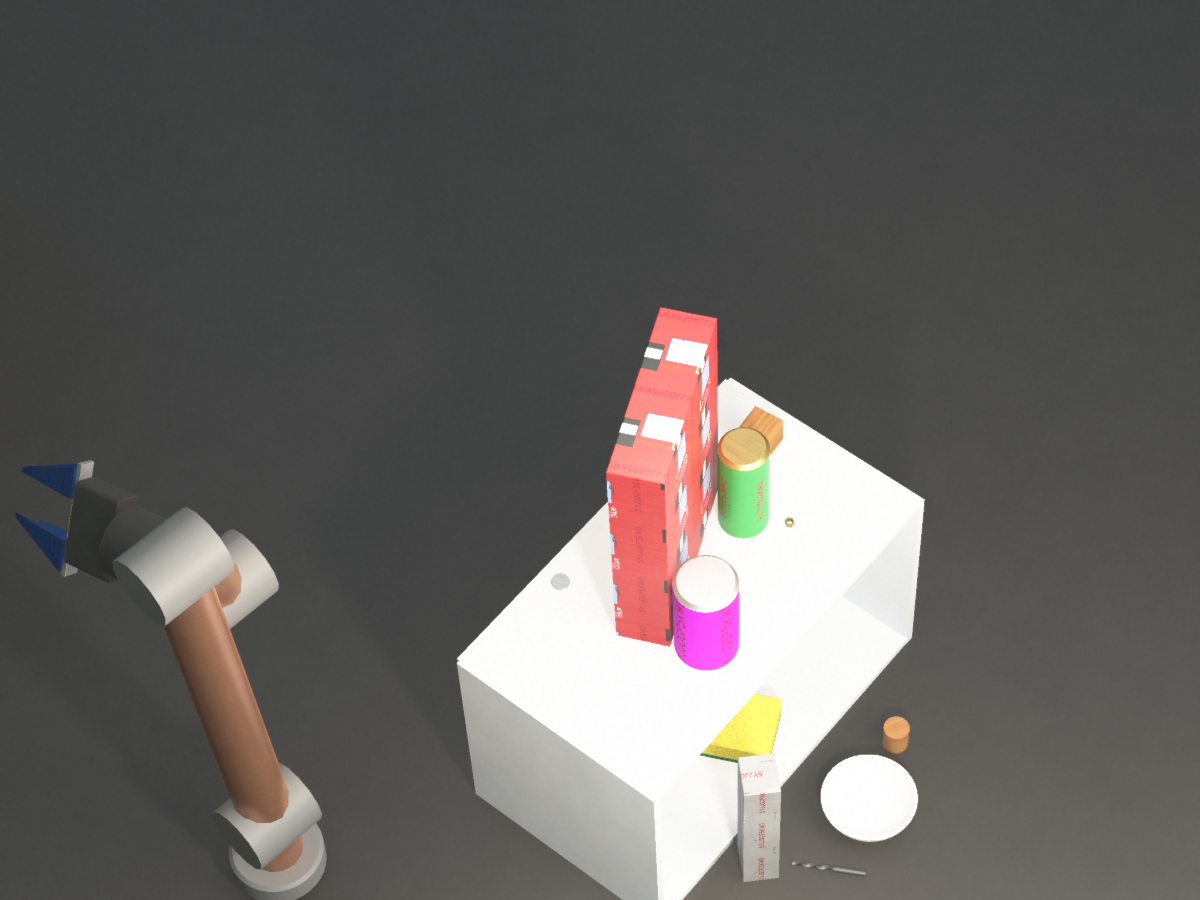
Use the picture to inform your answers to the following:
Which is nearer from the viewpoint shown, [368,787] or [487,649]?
[487,649]

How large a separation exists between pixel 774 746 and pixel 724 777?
67mm

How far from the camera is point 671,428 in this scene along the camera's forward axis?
9.639 feet

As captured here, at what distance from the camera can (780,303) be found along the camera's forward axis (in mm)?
3736

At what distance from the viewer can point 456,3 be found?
403.0 cm

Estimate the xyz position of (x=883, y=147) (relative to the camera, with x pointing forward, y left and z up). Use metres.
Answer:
(3.868, -0.353, 0.377)

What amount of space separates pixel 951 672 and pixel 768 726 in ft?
0.745

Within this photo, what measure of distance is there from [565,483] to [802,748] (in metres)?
0.444

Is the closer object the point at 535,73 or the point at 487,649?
the point at 487,649

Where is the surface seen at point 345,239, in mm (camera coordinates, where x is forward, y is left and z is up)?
(3815, 313, 259)

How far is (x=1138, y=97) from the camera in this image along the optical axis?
153.50 inches

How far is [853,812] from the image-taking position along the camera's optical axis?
3.340 m

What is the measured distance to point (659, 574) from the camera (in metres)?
3.037

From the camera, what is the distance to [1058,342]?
368.9 cm

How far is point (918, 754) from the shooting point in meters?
3.382

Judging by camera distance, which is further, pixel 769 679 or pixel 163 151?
pixel 163 151

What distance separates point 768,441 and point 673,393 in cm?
20.0
